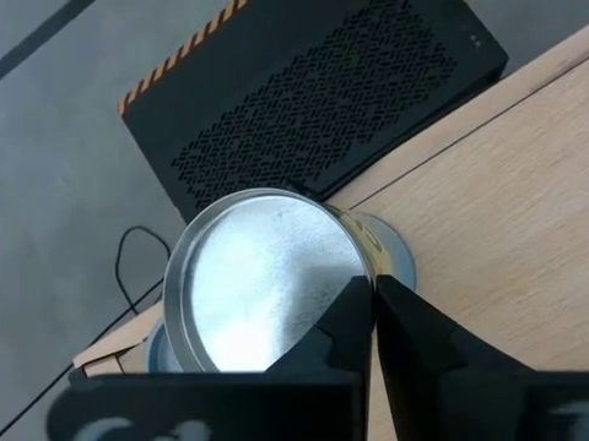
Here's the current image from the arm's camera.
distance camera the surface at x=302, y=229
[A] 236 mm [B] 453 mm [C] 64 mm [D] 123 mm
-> [D]
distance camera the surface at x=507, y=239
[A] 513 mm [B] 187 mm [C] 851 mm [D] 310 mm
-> [B]
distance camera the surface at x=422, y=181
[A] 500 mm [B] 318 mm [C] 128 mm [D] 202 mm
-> [D]
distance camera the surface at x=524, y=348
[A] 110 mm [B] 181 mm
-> [B]
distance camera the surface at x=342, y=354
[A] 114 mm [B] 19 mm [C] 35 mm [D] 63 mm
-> [D]
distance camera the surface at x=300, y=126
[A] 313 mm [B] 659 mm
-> [B]
